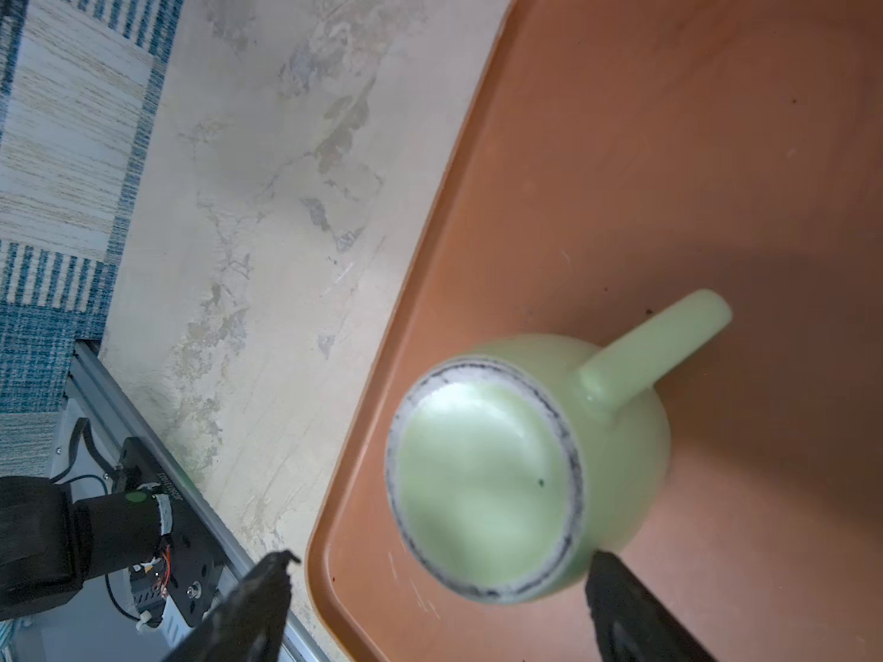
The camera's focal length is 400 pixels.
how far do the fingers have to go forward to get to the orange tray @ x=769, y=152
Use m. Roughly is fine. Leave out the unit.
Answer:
0.11
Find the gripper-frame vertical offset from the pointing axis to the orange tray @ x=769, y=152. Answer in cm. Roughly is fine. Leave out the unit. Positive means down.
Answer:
-8
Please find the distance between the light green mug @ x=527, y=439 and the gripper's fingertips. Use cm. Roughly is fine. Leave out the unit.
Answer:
4
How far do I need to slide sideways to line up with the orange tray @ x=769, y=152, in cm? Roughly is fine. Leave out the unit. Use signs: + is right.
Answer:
13
